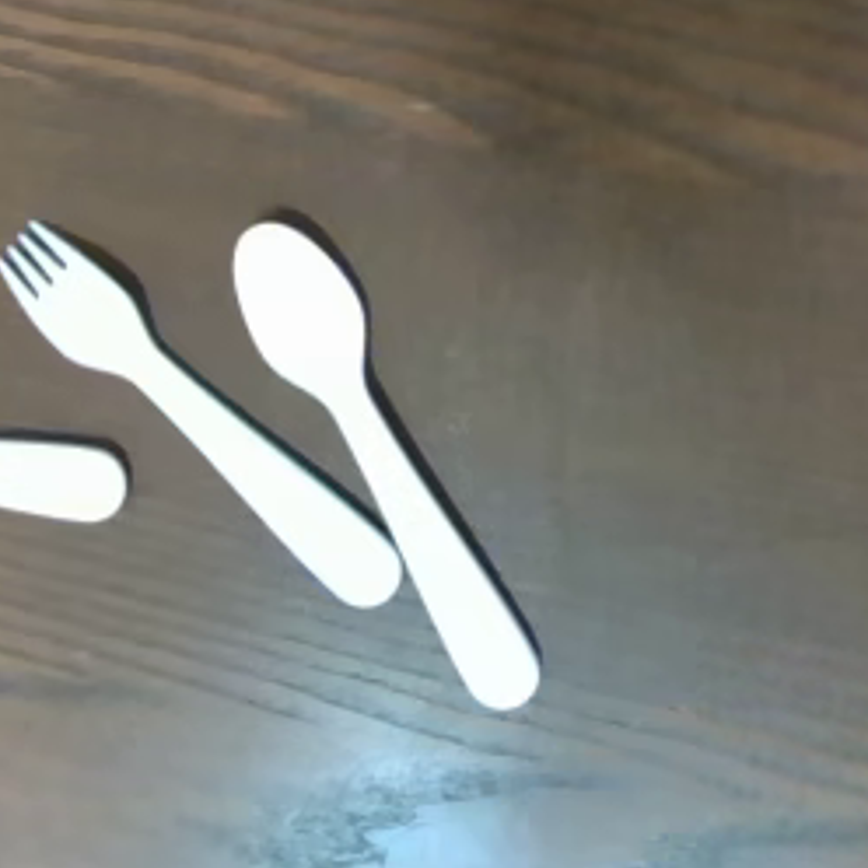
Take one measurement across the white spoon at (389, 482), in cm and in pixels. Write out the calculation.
Physical size ≈ 16.3 cm
Opposite edges: (260, 224), (502, 709)
Size in pixels = sqrt((502 - 260)^2 + (709 - 224)^2) = 542 px
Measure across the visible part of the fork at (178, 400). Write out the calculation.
Physical size ≈ 15.9 cm
Opposite edges: (15, 245), (385, 598)
Size in pixels = sqrt((385 - 15)^2 + (598 - 245)^2) = 511 px
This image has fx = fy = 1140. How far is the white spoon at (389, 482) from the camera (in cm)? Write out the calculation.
Distance = focal length * physical size / size in pixels = 1140 * 16.3 / 542 = 34.3 cm
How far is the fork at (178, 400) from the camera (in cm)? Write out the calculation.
Distance = focal length * physical size / size in pixels = 1140 * 15.9 / 511 = 35.5 cm
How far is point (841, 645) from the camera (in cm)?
33.6
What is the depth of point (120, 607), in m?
0.348
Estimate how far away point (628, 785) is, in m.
0.337
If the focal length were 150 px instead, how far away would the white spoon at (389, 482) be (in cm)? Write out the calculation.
Distance = focal length * physical size / size in pixels = 150 * 16.3 / 542 = 4.5 cm
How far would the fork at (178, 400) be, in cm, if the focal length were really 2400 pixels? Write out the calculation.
Distance = focal length * physical size / size in pixels = 2400 * 15.9 / 511 = 74.7 cm
